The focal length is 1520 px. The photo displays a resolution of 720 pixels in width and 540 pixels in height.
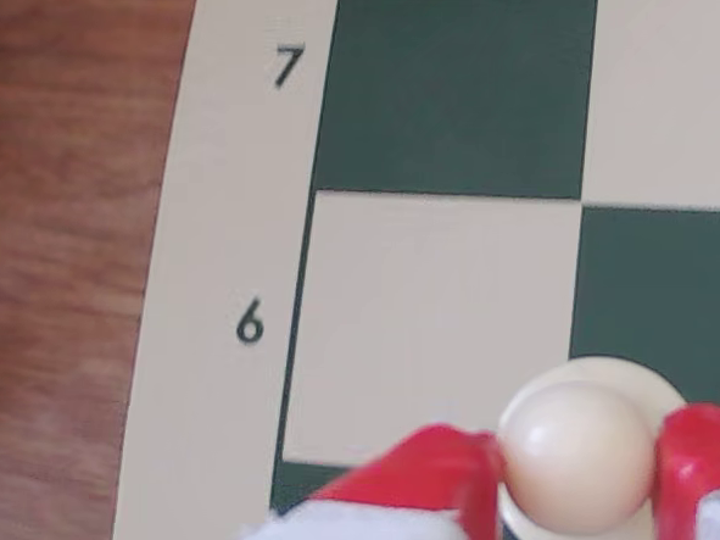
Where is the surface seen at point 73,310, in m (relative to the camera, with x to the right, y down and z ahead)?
(-0.041, 0.006, 0.212)

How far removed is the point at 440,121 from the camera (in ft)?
0.665

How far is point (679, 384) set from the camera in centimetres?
18.4

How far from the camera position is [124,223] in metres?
0.213

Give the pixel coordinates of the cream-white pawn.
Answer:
(575, 452)

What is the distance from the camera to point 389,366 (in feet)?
0.642

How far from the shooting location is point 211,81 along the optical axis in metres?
0.214

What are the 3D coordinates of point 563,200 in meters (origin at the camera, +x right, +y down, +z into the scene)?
(0.026, -0.009, 0.195)

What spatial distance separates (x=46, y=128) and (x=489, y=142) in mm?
68

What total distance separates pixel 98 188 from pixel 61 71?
2.1cm

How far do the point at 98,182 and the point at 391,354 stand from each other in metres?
0.053

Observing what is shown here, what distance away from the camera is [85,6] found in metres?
0.226

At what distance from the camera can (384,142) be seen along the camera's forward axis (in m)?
0.204

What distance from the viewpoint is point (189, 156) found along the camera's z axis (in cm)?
21.2
